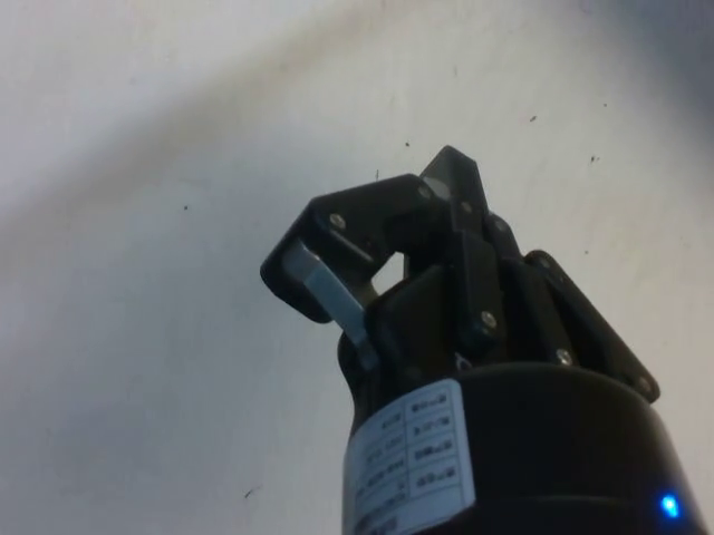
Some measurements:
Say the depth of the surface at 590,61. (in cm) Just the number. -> 37.9
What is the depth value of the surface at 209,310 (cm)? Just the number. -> 43.2
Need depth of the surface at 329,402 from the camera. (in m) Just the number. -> 0.462
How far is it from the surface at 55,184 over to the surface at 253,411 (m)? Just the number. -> 0.191
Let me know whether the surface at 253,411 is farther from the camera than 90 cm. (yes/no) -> no
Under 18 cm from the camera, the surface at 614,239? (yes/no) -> no
